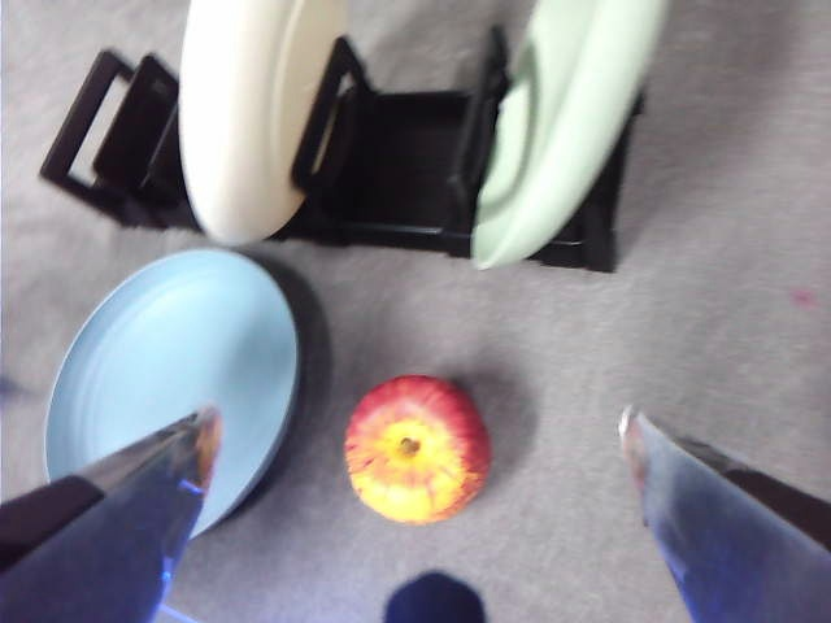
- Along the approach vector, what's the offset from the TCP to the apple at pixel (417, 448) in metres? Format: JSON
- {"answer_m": 0.113}
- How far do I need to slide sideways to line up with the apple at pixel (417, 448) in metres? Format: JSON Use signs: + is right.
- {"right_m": -0.003}
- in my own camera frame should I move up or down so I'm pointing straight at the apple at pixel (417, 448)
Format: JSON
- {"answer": "down"}
